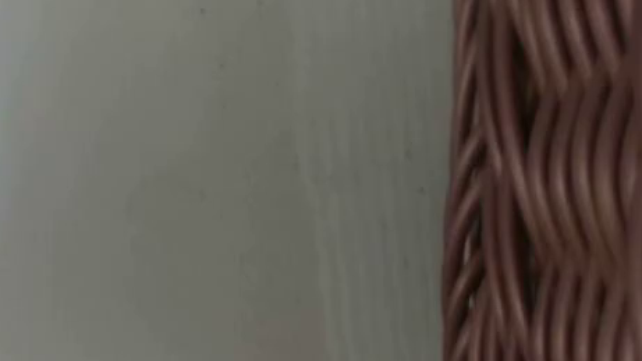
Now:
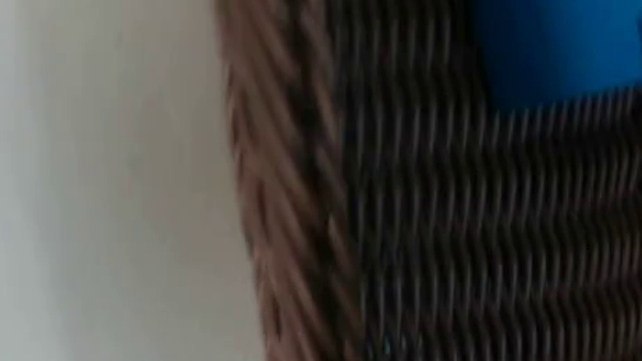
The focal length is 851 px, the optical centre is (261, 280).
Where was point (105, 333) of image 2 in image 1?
out of view
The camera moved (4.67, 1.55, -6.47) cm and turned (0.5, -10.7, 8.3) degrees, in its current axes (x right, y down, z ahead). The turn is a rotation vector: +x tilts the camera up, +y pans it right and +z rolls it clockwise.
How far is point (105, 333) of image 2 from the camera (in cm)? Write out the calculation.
In image 1: out of view, so can't triangulate
Estimated depth: about 20.9 cm
